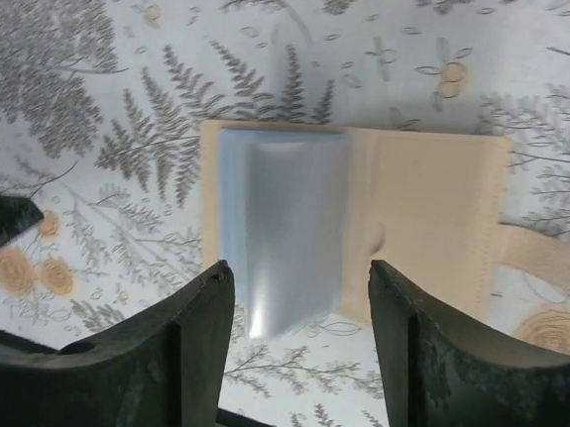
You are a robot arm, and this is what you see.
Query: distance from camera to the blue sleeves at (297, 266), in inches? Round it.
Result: 9 in
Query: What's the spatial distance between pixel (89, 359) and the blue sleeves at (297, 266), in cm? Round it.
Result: 17 cm
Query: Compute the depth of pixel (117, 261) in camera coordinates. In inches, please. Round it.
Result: 11 in
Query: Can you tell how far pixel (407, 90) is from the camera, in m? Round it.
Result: 0.21 m
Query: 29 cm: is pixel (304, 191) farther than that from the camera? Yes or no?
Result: No
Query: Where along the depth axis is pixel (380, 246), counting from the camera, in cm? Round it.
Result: 23 cm
